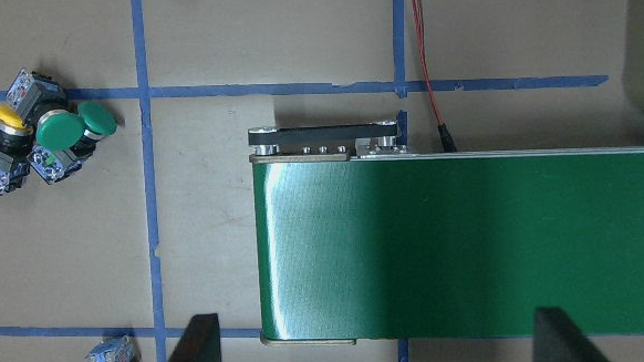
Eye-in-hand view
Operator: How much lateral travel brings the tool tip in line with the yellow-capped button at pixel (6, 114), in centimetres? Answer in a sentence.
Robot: The left/right displacement of the yellow-capped button at pixel (6, 114) relative to the tool tip is 30.4 cm left.
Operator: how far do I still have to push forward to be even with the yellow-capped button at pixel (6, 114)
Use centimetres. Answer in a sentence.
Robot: The approach-axis offset between the TCP and the yellow-capped button at pixel (6, 114) is 30.2 cm.
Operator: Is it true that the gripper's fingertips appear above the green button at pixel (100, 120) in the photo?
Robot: No.
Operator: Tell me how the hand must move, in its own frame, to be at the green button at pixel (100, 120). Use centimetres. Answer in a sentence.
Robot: Measured from the fingertips in the gripper frame, the green button at pixel (100, 120) lies 22.4 cm left, 4.1 cm up and 31.0 cm forward.
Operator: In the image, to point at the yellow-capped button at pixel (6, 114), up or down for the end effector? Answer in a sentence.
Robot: Seen from the hand camera, aiming at the yellow-capped button at pixel (6, 114) calls for a shift up.
